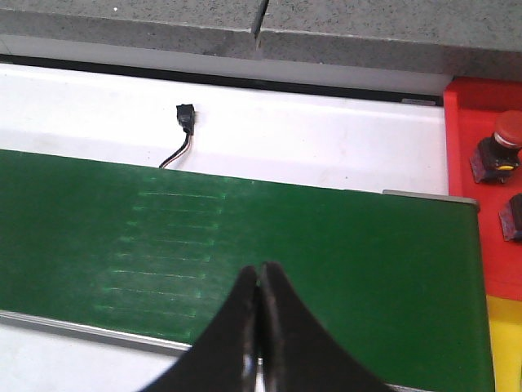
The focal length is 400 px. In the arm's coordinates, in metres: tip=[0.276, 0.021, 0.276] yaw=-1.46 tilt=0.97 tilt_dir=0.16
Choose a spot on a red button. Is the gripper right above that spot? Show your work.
Red button: at (508, 126)
Spot straight below the gripper: below the picture
Error right in the picture ≈ 0.209 m
Error up in the picture ≈ 0.213 m
Picture right, in the arm's axes = (cos(yaw), sin(yaw)) = (cos(-1.46), sin(-1.46)) = (0.111, -0.994)
Picture up, in the arm's axes = (-sin(yaw), cos(yaw)) = (0.994, 0.111)
Move = error right * picture right + error up * picture up = 0.209 * (0.111, -0.994) + 0.213 * (0.994, 0.111) = (0.235, -0.184) m
Target = tip + move = (0.276, 0.021) + (0.235, -0.184) = (0.511, -0.163) m
Distance to move = sqrt(0.235^2 + (-0.184)^2) = 0.298 m
Lined up (within 0.02 m)? 0.298 >= 0.02, so no
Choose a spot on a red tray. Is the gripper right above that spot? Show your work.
Red tray: at (474, 101)
Spot straight below the gripper: below the picture
Error right in the picture ≈ 0.224 m
Error up in the picture ≈ 0.303 m
Picture right, in the arm's axes = (cos(yaw), sin(yaw)) = (cos(-1.46), sin(-1.46)) = (0.111, -0.994)
Picture up, in the arm's axes = (-sin(yaw), cos(yaw)) = (0.994, 0.111)
Move = error right * picture right + error up * picture up = 0.224 * (0.111, -0.994) + 0.303 * (0.994, 0.111) = (0.326, -0.189) m
Target = tip + move = (0.276, 0.021) + (0.326, -0.189) = (0.602, -0.168) m
Distance to move = sqrt(0.326^2 + (-0.189)^2) = 0.377 m
Lined up (within 0.02 m)? 0.377 >= 0.02, so no
